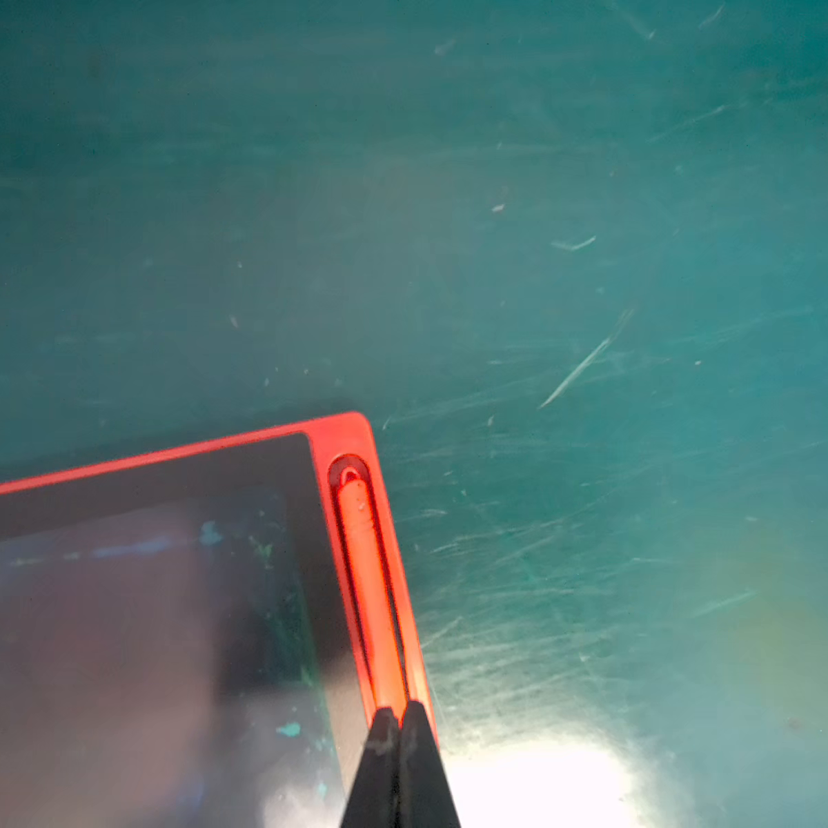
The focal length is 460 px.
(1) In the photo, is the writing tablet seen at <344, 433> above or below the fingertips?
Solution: The writing tablet seen at <344, 433> appears above the fingertips in the photo.
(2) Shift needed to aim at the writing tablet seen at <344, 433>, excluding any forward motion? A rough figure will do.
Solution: Jog 1 cm to the left and 4 cm up.
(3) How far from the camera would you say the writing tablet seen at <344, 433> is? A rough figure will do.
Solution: 11 cm or so.
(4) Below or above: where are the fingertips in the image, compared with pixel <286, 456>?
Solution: In the image, the fingertips are below pixel <286, 456>.
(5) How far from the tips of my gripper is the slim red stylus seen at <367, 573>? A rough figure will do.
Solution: I estimate 3 cm.
